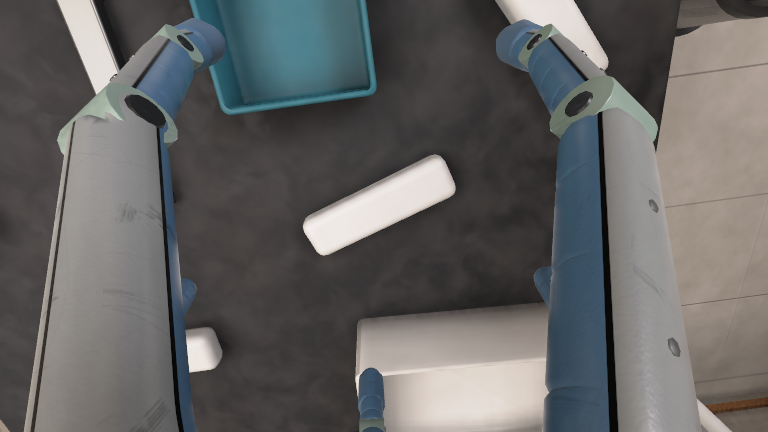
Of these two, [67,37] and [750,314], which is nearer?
[67,37]

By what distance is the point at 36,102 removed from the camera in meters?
0.33

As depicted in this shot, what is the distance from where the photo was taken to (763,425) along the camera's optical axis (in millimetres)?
1504

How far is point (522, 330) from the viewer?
38.9 centimetres

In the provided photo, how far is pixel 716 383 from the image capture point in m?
1.60

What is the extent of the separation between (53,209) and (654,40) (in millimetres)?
619

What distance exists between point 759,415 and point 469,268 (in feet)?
6.84

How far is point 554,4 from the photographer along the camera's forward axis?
0.29 metres

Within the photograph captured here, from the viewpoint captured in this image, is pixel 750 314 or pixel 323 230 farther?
pixel 750 314

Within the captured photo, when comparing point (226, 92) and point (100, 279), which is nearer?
point (100, 279)

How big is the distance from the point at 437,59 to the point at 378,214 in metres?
0.16

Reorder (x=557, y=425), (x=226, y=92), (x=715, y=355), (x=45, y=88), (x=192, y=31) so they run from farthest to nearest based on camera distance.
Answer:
1. (x=715, y=355)
2. (x=45, y=88)
3. (x=226, y=92)
4. (x=192, y=31)
5. (x=557, y=425)

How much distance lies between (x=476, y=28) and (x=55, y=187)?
44.2 cm

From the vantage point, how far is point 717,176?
4.021ft

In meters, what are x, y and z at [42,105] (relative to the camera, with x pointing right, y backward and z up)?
(-0.318, -0.327, 0.103)

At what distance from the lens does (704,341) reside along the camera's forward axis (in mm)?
1506

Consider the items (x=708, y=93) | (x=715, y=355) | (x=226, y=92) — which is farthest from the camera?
(x=715, y=355)

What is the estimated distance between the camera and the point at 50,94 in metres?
0.32

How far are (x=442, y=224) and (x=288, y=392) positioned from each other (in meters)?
0.31

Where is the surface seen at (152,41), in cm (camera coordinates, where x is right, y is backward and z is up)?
(-5.9, -9.0, 4.4)

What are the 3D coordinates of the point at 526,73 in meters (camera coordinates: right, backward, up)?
(0.136, -0.336, 0.136)

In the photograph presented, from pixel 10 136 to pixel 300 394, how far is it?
42.4 centimetres

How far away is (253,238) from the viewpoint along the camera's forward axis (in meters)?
0.39
